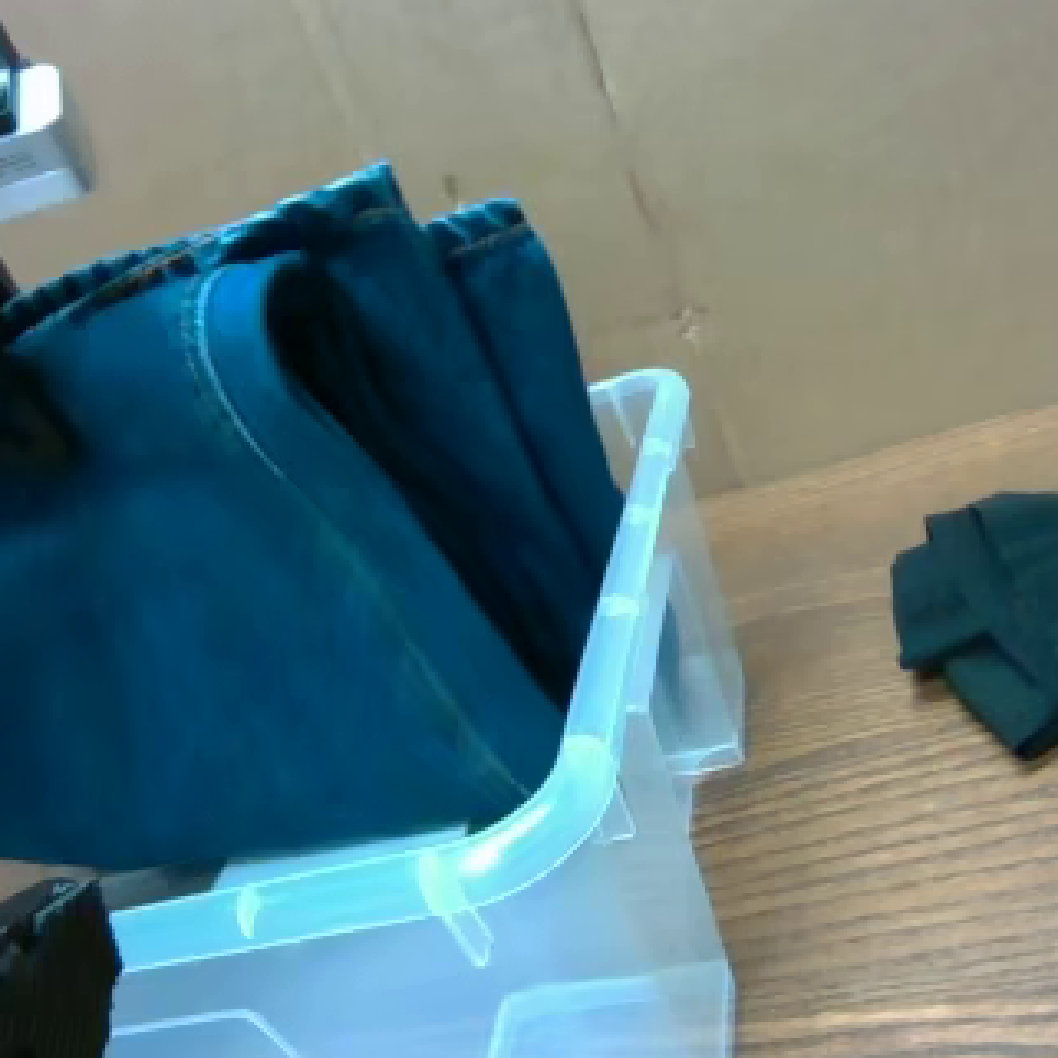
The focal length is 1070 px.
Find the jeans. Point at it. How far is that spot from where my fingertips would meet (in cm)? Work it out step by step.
Where the fingertips would meet: at (604, 941), depth ≈ 9.5 cm
Jeans: at (149, 657), depth ≈ 33.1 cm
Forward = object depth − fingertip depth = 33.1 − 9.5 = 23.6 cm
Right of the fingertips ≈ -14.2 cm
Down from the fingertips ≈ -0.1 cm
Total distance = √(forward² + right² + down²) = √(23.6² + (-14.2)² + (-0.1)²) = 27.5 cm
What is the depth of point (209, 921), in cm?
21.3
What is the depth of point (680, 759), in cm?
40.5
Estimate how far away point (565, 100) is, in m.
0.564
